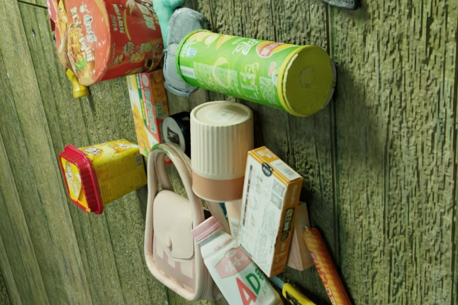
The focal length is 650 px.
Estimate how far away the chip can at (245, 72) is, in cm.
73.2
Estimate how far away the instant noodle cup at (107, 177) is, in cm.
116.0
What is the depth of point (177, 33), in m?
0.833
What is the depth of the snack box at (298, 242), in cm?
85.7
